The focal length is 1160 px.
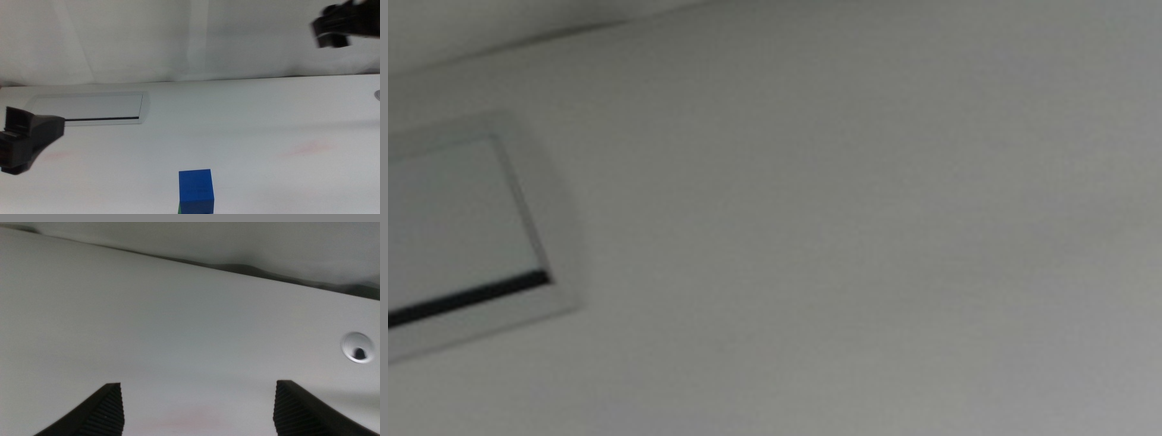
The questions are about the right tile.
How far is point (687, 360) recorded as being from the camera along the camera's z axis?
470 millimetres

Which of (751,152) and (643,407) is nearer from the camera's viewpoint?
(643,407)

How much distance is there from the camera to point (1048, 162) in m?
0.525

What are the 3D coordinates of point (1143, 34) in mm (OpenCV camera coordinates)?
(172, -86, 564)

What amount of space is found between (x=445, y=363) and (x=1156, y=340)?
28.6 centimetres

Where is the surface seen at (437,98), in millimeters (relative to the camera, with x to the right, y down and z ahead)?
(-161, -57, 551)

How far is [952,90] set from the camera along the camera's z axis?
55.0 cm

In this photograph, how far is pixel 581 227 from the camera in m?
0.510

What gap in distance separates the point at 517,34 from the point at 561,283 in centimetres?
14.4

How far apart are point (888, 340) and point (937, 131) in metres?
0.111

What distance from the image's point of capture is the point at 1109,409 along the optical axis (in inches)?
18.05

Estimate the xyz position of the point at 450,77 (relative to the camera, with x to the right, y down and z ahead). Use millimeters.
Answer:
(-156, -68, 558)

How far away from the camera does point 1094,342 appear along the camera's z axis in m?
0.476

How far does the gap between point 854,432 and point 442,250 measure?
0.639 ft

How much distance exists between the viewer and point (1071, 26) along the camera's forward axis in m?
0.569

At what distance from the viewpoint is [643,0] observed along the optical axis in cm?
58.4

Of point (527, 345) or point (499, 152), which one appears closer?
point (527, 345)

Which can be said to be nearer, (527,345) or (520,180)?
(527,345)

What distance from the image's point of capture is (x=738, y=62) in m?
0.562

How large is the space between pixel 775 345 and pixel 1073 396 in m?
0.119

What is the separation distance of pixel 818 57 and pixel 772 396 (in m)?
0.181
